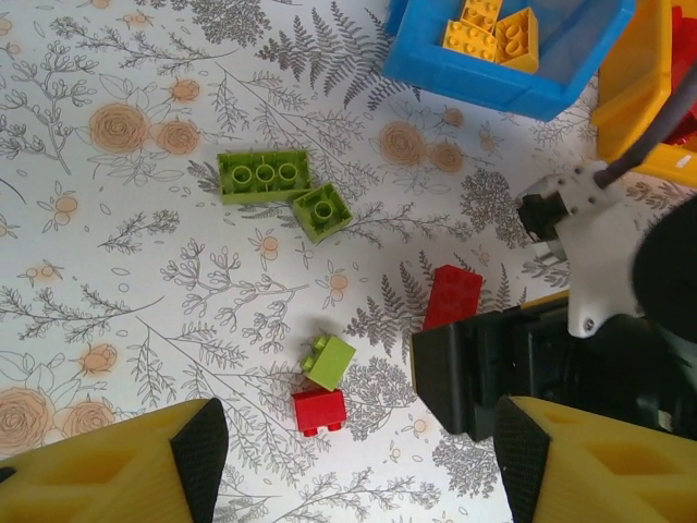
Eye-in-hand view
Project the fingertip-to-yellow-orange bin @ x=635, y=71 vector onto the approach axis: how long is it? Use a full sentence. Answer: In the gripper's forward direction, the gap from the tips to the yellow-orange bin @ x=635, y=71 measures 13.1 inches.
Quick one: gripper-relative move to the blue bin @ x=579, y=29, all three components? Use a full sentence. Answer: In the end effector's own frame, reaching the blue bin @ x=579, y=29 takes a move of 6.9 inches to the right, 3.6 inches up and 12.0 inches forward.
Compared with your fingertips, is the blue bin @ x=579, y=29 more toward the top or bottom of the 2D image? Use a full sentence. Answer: The blue bin @ x=579, y=29 is nearer the top of the 2D image than the fingertips.
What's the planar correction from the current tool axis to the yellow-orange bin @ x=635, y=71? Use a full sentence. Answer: Aligning the claw with the yellow-orange bin @ x=635, y=71 in the gripper's own frame takes 9.6 inches to the right and 2.4 inches up.
